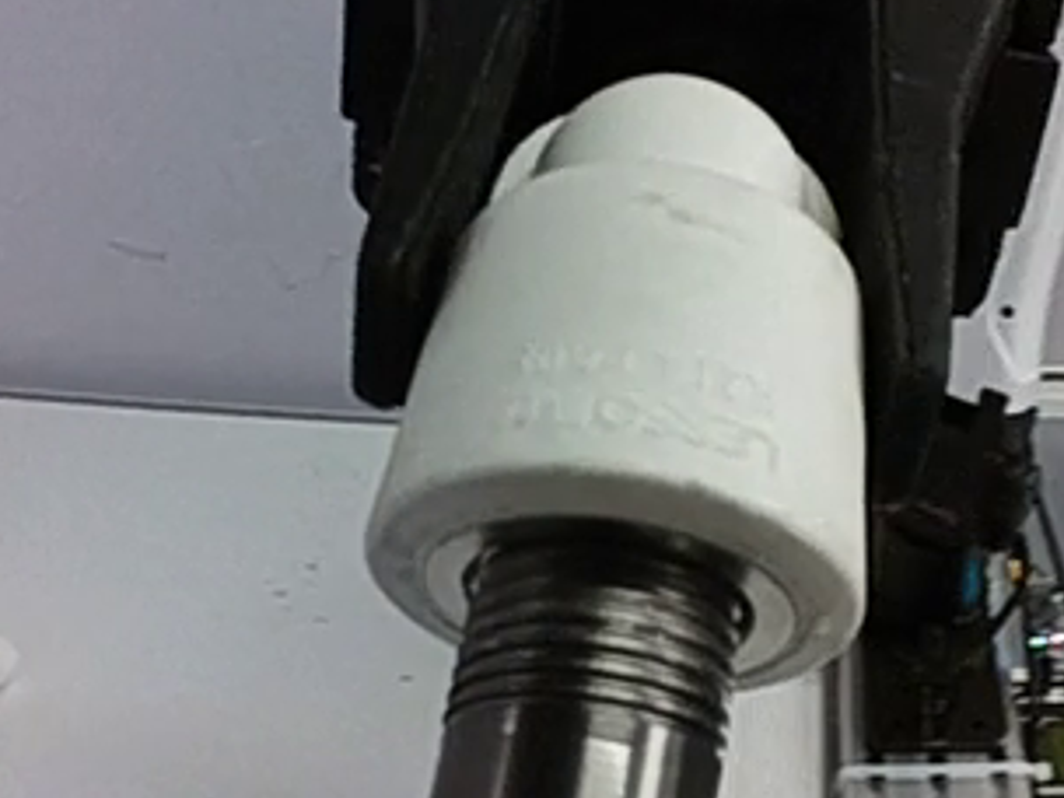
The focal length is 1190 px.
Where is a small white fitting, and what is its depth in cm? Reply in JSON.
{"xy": [642, 358], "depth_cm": 8.0}
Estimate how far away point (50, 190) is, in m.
0.765
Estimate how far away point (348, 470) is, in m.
0.739
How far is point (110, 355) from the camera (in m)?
0.829
